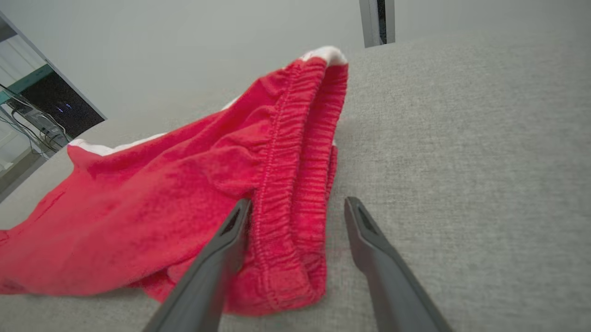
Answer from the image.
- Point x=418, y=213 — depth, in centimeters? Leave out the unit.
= 9.9
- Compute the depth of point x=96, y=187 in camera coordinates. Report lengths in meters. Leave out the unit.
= 0.183
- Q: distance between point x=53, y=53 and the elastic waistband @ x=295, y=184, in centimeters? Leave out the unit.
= 95.4
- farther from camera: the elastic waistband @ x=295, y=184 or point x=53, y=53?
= point x=53, y=53
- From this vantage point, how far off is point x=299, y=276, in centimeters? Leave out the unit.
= 8.4
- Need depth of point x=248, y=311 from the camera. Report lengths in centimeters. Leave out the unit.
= 8.7
